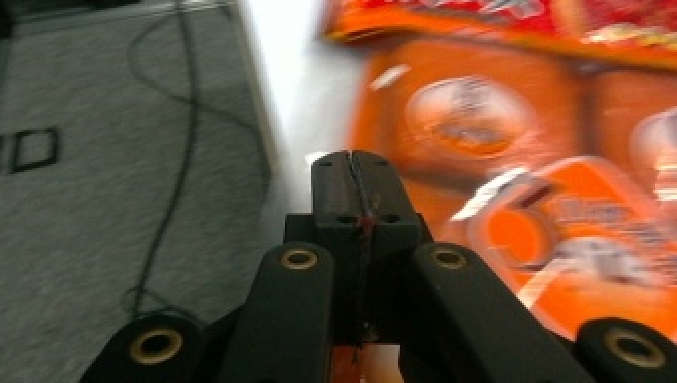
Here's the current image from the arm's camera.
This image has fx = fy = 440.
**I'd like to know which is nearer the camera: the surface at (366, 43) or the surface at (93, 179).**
surface at (366, 43)

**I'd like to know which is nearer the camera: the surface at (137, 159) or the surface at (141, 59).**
surface at (137, 159)

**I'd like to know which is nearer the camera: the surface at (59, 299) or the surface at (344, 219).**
surface at (344, 219)

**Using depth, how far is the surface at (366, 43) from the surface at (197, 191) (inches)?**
30.9

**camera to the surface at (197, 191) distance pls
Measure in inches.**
35.4

